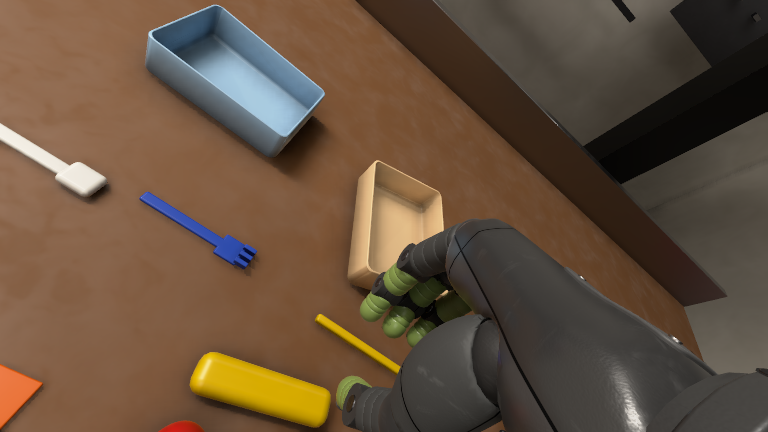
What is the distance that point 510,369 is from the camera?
0.257 ft

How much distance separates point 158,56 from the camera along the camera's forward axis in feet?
1.26

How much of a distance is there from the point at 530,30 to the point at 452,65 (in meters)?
3.52

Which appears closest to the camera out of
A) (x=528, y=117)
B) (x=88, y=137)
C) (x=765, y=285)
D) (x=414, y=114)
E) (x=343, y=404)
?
(x=343, y=404)

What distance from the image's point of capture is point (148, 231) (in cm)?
32.9

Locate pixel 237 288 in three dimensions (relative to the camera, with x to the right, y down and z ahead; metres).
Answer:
(-0.150, 0.074, 0.352)

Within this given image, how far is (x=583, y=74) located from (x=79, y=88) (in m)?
4.50

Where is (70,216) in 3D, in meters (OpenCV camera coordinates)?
(-0.273, 0.000, 0.299)

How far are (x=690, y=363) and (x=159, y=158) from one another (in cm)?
43.4

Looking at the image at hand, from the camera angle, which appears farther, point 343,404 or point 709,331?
point 709,331

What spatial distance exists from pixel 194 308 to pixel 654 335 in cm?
34.8

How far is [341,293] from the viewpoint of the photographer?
420 mm

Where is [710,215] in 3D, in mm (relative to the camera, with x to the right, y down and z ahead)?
(3786, -6, 3975)

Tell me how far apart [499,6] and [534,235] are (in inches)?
145.02

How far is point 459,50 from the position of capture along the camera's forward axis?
816 millimetres

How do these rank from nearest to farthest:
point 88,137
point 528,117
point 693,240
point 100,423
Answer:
1. point 100,423
2. point 88,137
3. point 528,117
4. point 693,240

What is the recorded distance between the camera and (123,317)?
288 millimetres

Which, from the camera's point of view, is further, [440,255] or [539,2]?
[539,2]

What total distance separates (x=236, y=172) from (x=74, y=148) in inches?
5.75

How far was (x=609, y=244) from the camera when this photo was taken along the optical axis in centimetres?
103.5

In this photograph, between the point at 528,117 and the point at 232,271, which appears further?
the point at 528,117

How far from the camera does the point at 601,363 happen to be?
0.07m

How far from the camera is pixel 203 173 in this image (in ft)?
1.27
